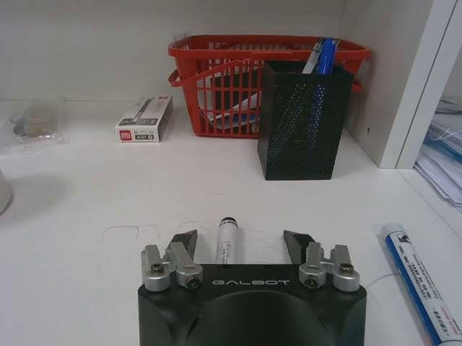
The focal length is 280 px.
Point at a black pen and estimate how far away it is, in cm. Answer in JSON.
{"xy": [229, 242], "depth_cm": 20.7}
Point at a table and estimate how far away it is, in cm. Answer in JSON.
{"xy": [86, 216], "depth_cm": 24.9}
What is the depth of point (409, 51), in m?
0.271
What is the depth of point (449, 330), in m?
0.149
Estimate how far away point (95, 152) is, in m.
0.356
